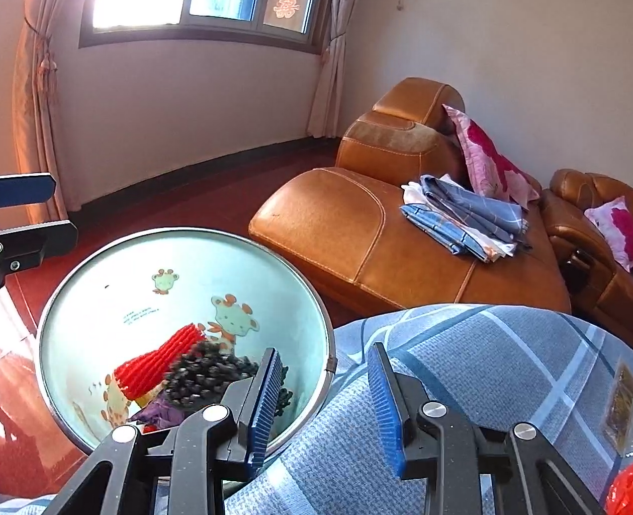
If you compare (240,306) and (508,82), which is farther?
(508,82)

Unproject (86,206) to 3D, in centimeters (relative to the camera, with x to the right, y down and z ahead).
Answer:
(-110.8, -26.4, 118.5)

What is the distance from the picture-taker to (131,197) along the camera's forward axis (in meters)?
1.396

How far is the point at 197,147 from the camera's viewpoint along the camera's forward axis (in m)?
1.660

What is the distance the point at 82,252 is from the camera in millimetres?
1053

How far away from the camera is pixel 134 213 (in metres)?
1.361

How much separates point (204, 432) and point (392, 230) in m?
0.797

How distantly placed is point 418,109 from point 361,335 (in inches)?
44.44

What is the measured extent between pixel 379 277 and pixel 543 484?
2.335ft

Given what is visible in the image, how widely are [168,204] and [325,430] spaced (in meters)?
1.595

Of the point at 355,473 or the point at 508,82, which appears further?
the point at 508,82

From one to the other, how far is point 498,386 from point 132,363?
32.6 centimetres

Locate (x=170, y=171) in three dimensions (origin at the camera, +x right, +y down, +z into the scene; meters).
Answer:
(-0.820, -0.489, 1.565)

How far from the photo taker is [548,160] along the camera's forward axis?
181.0cm

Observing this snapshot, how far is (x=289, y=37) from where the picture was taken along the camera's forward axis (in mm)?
1807

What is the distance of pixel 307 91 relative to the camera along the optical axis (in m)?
2.214

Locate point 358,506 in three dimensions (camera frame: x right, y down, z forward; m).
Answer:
(0.018, 0.110, 0.104)

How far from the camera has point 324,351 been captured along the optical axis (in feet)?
0.653

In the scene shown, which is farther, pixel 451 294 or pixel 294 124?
pixel 294 124

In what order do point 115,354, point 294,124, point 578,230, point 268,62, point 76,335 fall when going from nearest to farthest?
point 76,335, point 115,354, point 578,230, point 268,62, point 294,124

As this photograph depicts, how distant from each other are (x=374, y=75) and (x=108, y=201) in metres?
2.187

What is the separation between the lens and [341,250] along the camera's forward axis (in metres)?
0.796

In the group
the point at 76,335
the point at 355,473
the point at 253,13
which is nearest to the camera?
the point at 355,473
